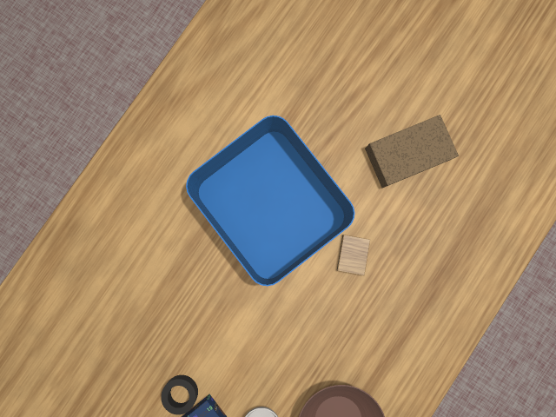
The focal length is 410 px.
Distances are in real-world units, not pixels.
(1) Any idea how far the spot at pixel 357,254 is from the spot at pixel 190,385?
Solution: Roughly 0.315 m.
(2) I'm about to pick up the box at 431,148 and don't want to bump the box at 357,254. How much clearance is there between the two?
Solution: Roughly 0.083 m.
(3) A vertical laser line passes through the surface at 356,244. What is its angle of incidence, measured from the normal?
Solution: Roughly 0 deg.
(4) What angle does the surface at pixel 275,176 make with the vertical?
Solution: Roughly 90 deg.
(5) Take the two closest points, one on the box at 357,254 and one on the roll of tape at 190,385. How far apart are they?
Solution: Roughly 0.274 m.
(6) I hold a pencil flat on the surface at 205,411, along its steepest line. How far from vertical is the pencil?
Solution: Roughly 90 deg.
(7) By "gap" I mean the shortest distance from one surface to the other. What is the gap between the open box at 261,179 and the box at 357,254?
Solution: Roughly 0.010 m.
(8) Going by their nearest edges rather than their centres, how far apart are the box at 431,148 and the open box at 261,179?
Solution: Roughly 0.070 m.
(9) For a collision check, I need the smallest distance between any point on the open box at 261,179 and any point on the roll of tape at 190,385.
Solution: Roughly 0.184 m.
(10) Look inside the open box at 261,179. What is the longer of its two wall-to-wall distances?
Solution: Roughly 0.187 m.
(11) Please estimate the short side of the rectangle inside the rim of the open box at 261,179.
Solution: Roughly 0.167 m.
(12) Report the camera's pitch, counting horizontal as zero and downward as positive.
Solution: Roughly 86 deg.
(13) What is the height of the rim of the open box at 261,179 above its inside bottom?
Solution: Roughly 0.082 m.
